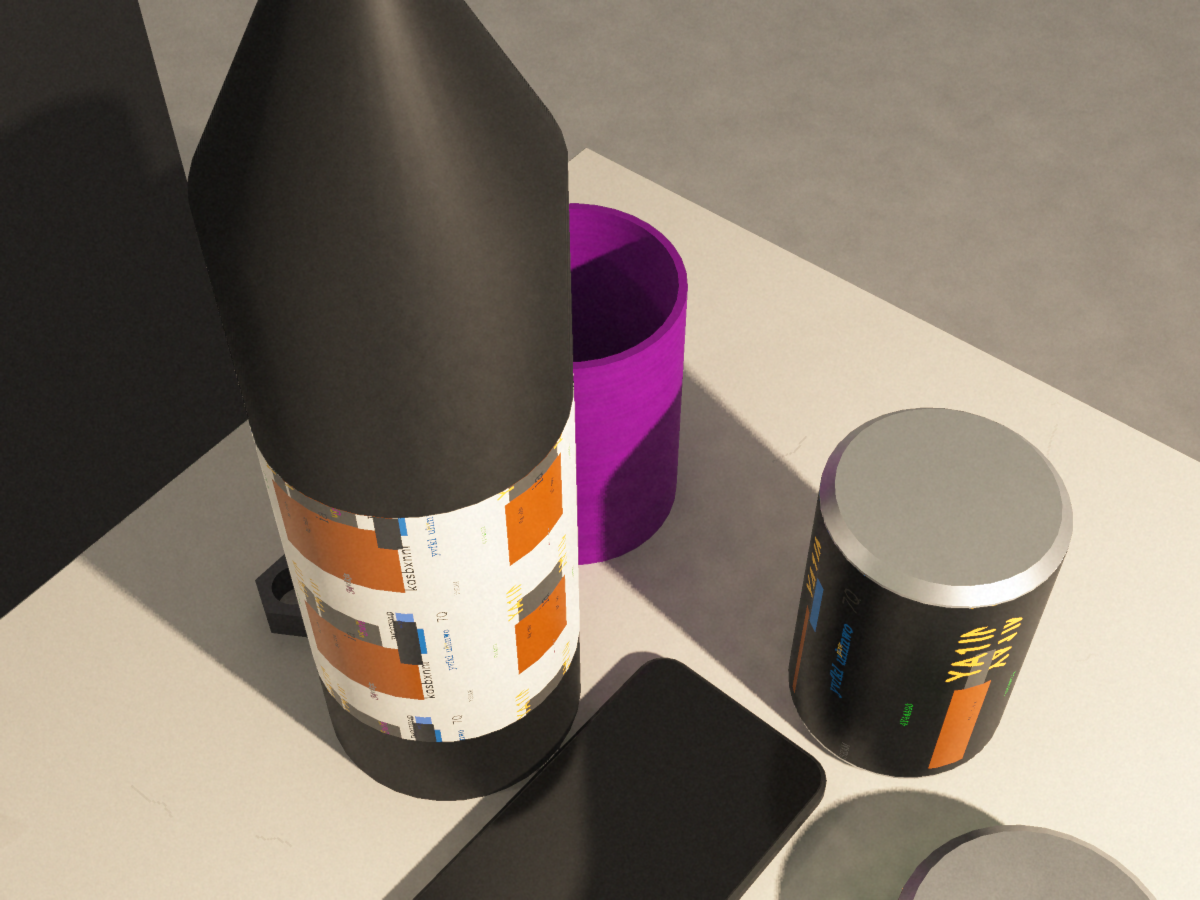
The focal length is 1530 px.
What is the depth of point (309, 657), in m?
0.542
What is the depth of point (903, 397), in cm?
62.0
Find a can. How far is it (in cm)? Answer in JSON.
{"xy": [924, 588], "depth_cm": 42.9}
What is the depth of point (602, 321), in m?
0.574
